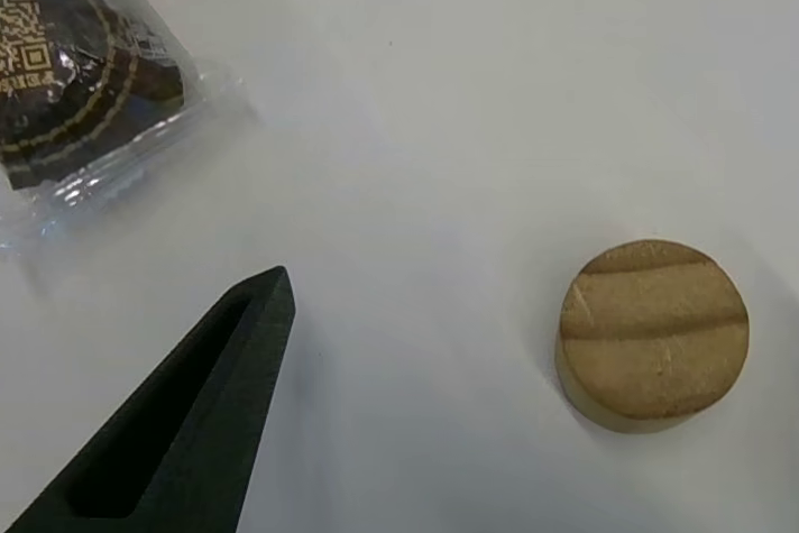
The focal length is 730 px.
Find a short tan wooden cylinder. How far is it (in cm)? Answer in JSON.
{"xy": [653, 332], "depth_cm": 12.5}
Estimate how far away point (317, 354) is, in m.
0.154
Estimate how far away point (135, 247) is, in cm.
15.8
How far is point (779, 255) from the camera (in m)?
0.167
